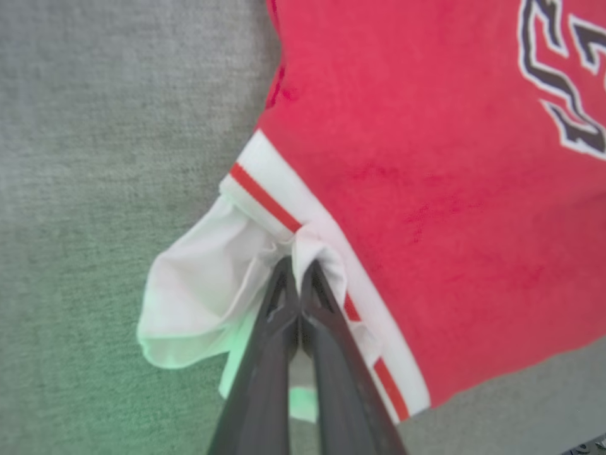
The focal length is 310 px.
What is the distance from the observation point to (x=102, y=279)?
0.306ft

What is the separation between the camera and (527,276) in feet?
0.452

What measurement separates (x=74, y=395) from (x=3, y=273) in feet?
0.145

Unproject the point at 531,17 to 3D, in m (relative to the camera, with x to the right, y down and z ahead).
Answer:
(0.089, -0.082, 0.114)

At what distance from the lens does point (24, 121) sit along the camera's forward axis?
0.268 feet

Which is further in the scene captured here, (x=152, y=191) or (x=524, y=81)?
(x=524, y=81)

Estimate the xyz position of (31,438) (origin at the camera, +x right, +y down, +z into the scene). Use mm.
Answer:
(-87, 68, 94)

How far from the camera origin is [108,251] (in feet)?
0.303

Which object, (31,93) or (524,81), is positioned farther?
(524,81)

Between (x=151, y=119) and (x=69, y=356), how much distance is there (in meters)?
0.078

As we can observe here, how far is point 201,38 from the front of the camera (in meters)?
0.089

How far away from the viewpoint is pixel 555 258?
0.142m

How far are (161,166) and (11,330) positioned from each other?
6.7cm

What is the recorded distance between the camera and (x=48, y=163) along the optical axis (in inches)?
3.36

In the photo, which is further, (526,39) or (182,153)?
(526,39)

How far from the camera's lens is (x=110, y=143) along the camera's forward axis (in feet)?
0.290

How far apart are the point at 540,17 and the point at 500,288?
11.2 centimetres
